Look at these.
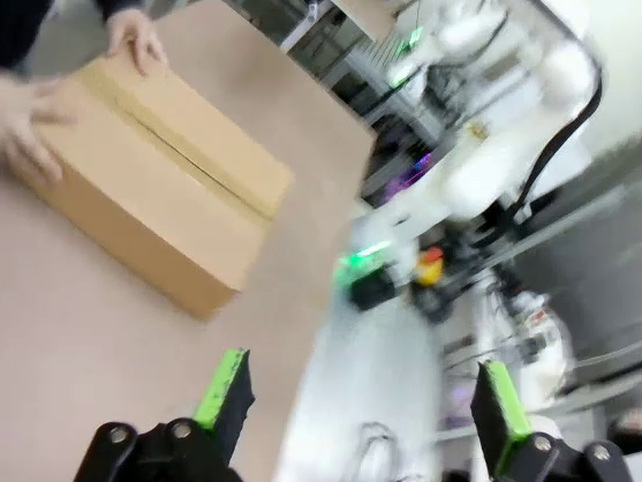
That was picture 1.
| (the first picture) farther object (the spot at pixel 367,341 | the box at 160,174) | the spot at pixel 367,341 |
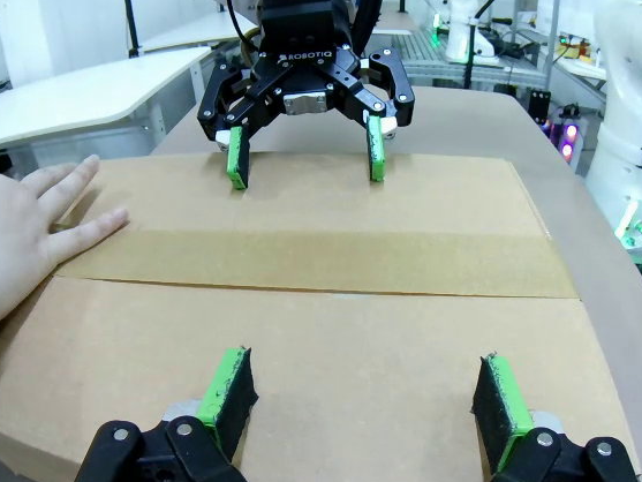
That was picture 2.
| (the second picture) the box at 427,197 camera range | 25.3 centimetres |
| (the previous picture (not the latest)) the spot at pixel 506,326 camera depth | 114.0 centimetres |
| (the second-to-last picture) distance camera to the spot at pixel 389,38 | 213.9 centimetres |
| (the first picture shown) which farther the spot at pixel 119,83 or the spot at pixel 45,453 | the spot at pixel 119,83 |
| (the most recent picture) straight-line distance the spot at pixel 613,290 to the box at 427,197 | 22.9 centimetres |
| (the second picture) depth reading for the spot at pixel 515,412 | 9.8 centimetres |
